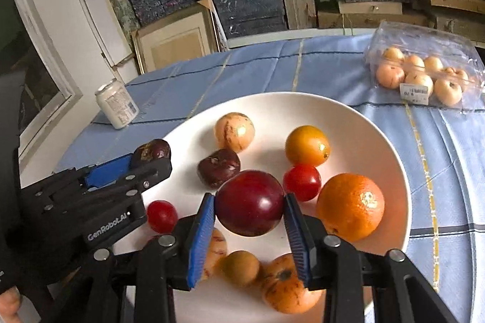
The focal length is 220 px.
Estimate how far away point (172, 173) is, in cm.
23.9
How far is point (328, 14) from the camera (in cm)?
95.4
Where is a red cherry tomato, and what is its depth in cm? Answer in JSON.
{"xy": [302, 181], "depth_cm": 16.5}
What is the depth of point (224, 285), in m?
0.142
